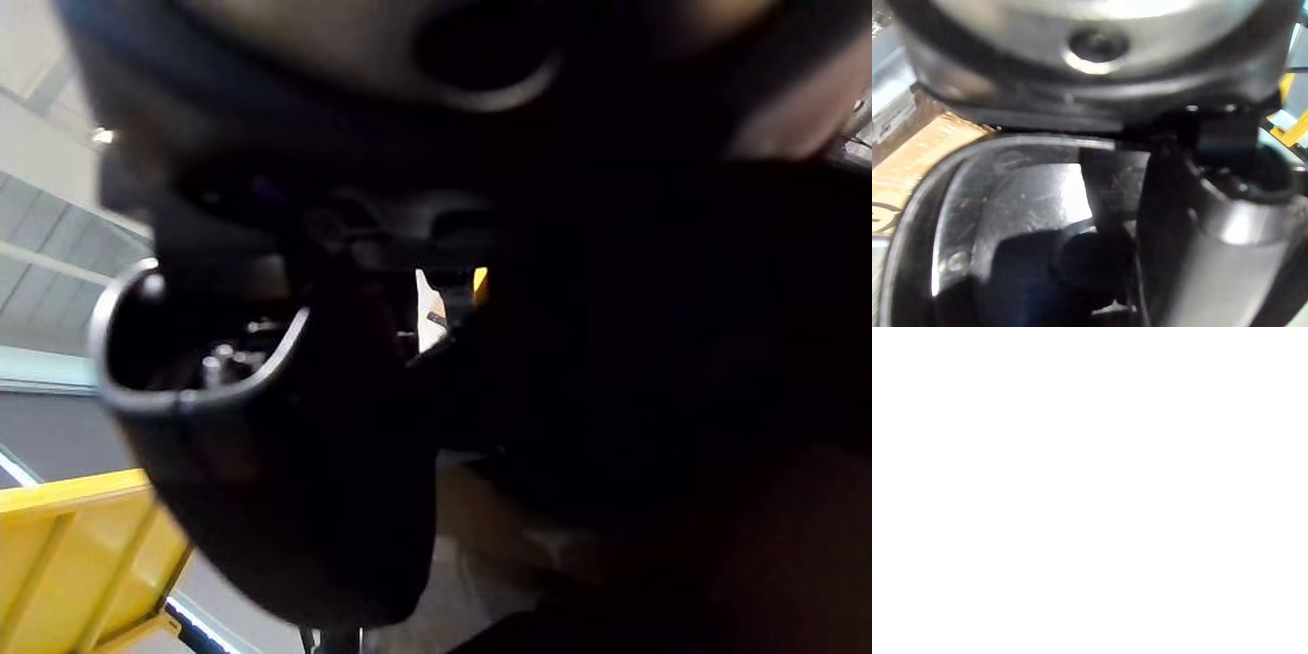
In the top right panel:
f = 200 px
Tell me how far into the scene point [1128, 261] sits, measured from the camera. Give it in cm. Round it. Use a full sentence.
In camera coordinates, point [1128, 261] has a depth of 11 centimeters.
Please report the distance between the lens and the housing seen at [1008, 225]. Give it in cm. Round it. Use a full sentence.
The distance between the lens and the housing seen at [1008, 225] is 10 centimeters.
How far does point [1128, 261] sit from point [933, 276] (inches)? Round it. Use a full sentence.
In the real scene, point [933, 276] and point [1128, 261] are separated by 4 inches, point to point.
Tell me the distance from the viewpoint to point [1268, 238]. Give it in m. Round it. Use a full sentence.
The depth of point [1268, 238] is 0.04 meters.
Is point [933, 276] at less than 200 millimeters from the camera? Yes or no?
yes
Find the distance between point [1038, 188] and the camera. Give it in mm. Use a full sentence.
Along the camera's viewing axis, point [1038, 188] is 99 millimeters out.
